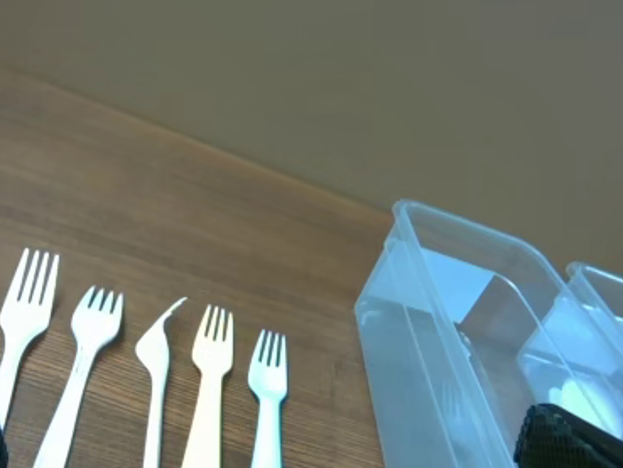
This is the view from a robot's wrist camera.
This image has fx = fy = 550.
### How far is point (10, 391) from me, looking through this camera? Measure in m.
0.264 m

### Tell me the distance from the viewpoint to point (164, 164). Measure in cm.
53.2 cm

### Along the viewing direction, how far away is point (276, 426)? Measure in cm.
31.7 cm

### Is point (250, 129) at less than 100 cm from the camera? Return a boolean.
True

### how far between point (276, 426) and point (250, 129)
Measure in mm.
375 mm

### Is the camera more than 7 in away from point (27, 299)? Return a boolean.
True

